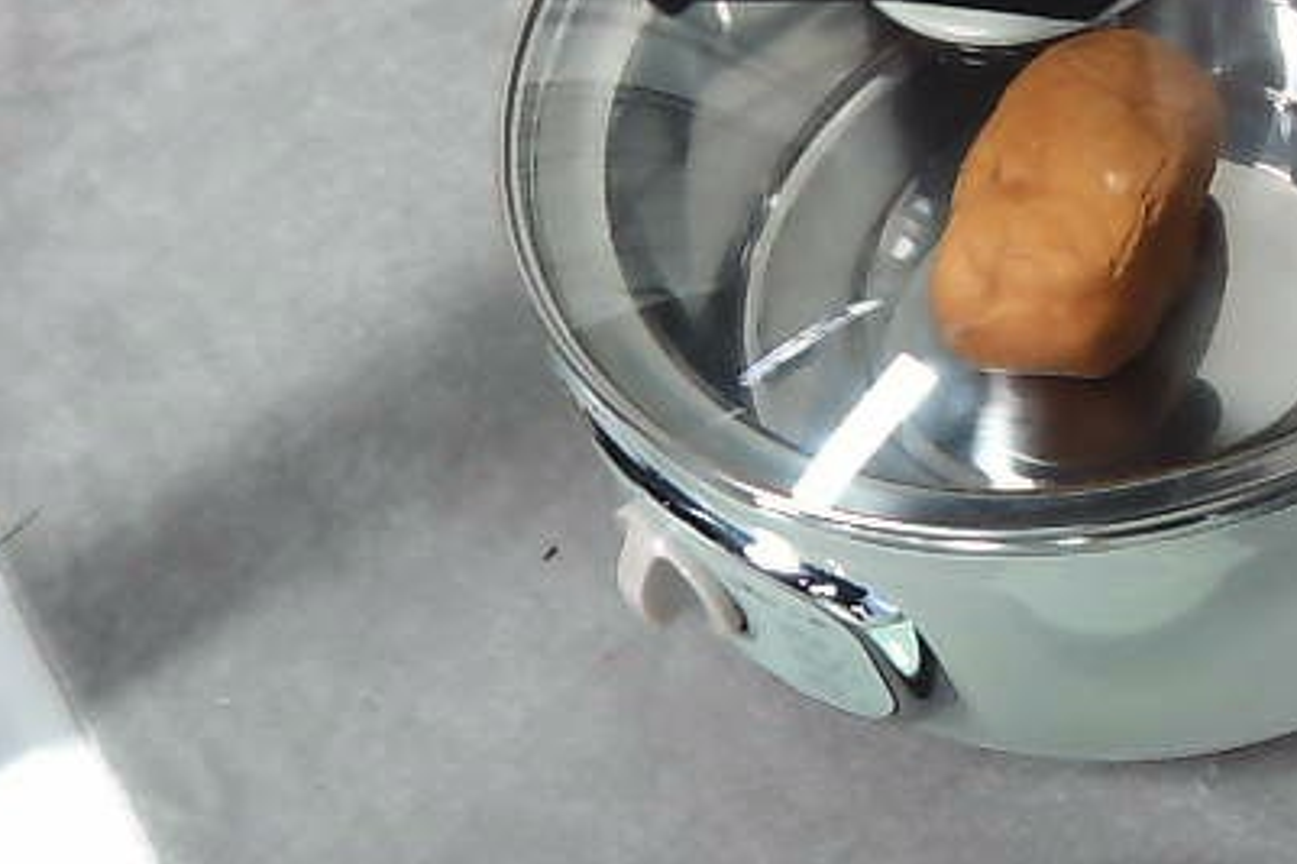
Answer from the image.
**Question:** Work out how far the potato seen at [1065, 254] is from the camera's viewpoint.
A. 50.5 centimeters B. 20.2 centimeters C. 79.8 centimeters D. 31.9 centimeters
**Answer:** D.

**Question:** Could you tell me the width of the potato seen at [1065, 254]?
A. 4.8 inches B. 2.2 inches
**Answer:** B.

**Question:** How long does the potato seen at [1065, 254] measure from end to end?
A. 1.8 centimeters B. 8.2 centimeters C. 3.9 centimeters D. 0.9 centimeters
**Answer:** B.

